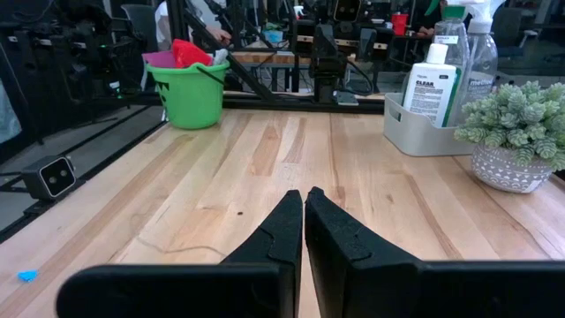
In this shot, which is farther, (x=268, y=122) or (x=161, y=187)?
(x=268, y=122)

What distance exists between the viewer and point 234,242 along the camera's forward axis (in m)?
0.33

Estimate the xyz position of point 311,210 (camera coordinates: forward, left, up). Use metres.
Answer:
(0.088, -0.009, -0.016)

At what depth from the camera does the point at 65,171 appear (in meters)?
0.39

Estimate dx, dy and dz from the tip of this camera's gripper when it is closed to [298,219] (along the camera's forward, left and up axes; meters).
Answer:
(-0.030, 0.006, 0.001)

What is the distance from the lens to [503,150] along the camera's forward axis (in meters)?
0.37

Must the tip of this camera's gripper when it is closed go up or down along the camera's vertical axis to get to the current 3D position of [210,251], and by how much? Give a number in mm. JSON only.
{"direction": "down", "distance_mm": 85}

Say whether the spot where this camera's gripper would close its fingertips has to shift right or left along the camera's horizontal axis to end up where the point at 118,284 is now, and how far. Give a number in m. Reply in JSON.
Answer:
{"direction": "left", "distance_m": 0.031}

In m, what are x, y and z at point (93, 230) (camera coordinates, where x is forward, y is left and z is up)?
(0.340, 0.225, -0.089)

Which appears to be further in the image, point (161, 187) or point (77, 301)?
point (161, 187)

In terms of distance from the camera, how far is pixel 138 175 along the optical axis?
451 mm

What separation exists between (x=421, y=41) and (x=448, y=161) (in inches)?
167.02

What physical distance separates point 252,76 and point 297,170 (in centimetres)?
34.6

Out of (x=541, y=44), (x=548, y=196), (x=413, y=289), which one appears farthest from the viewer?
(x=541, y=44)

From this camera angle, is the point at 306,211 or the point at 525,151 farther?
the point at 525,151

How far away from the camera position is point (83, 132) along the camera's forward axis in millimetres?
2975

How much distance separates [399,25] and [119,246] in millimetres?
4364

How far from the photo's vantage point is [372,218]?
0.36 metres

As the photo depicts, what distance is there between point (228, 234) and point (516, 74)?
575.9cm

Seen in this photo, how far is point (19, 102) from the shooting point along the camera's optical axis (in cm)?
236.9

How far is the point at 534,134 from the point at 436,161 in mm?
158

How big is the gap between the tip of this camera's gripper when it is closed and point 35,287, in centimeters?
31.5

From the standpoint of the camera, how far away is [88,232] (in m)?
0.34

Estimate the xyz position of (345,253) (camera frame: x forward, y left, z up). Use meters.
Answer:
(0.061, -0.014, -0.021)

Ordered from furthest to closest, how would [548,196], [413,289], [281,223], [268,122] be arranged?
[268,122] → [548,196] → [281,223] → [413,289]

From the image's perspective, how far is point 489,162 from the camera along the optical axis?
1.310 ft

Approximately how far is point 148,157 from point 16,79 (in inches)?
106.98
